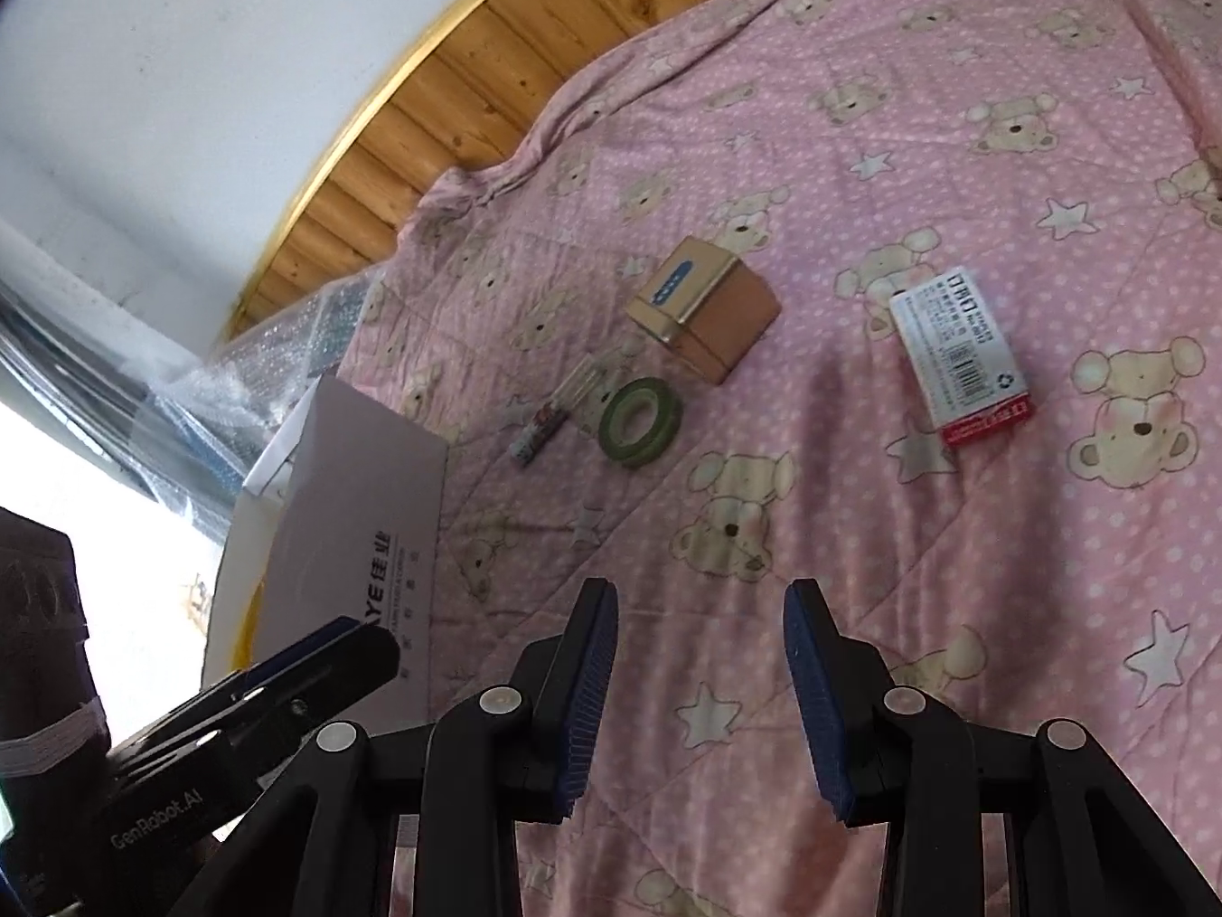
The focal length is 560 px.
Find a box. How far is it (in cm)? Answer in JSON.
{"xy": [701, 306], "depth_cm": 24.4}
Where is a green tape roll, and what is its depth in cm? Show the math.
Position in the image: (652, 392)
Endpoints: (620, 463), (662, 379)
Span in pixels = sqrt((662 - 620)^2 + (463 - 379)^2) = 94 px
Real span: about 4.9 cm
Depth = focal length * real span / span in pixels = 560 * 4.9 / 94 = 29.2 cm
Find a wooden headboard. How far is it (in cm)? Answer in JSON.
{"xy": [465, 118], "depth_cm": 54.7}
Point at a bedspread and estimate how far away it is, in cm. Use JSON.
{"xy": [1073, 174], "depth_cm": 19.9}
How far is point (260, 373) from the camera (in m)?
0.757
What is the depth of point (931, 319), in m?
0.200
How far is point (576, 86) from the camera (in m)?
0.498
